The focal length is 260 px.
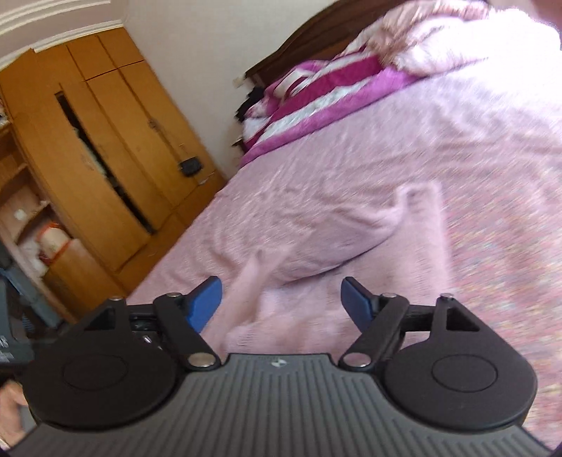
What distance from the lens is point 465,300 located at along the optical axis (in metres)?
0.17

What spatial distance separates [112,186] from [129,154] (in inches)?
14.82

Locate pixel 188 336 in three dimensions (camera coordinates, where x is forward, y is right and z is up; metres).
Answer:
(0.066, -0.026, -0.033)

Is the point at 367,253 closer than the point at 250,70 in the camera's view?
Yes

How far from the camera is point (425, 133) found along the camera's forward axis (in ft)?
1.65

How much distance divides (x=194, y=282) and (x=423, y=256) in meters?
0.46

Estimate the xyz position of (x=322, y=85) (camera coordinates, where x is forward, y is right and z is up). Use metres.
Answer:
(1.487, 0.265, 0.841)

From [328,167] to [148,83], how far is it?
2.53m

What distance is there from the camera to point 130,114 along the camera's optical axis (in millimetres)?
2034

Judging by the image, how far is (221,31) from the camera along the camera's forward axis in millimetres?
1876

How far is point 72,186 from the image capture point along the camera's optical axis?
4.902ft

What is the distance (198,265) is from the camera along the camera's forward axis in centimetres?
60.2

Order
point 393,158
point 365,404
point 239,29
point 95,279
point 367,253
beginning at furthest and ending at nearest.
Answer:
point 239,29
point 95,279
point 393,158
point 367,253
point 365,404

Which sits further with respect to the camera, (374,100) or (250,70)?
(250,70)

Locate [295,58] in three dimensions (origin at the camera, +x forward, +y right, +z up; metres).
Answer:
(1.834, 0.116, 1.301)

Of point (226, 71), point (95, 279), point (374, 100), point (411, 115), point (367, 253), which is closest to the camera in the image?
point (367, 253)

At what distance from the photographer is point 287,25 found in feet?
5.63

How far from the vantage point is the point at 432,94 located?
0.71 meters

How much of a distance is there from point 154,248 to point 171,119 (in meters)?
1.35

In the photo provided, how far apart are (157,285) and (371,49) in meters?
1.67

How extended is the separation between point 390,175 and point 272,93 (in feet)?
5.55

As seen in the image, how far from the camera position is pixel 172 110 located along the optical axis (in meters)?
2.46

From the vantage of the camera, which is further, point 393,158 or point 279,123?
point 279,123
